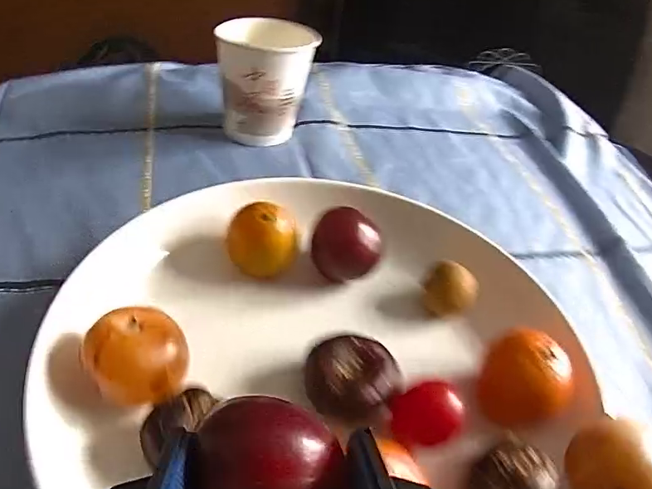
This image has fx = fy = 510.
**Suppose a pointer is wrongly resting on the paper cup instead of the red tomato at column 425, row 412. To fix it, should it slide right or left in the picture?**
Right

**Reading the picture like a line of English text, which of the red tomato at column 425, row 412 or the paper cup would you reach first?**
The paper cup

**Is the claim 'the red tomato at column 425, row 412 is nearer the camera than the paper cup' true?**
Yes

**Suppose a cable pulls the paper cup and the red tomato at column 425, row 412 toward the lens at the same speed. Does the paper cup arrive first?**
No

